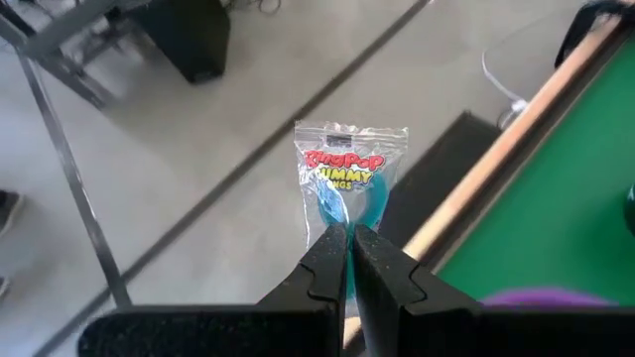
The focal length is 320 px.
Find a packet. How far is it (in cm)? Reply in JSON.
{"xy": [349, 155], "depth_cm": 10.7}
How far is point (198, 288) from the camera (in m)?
1.436
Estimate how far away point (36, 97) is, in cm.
278.9
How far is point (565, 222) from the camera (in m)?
0.369
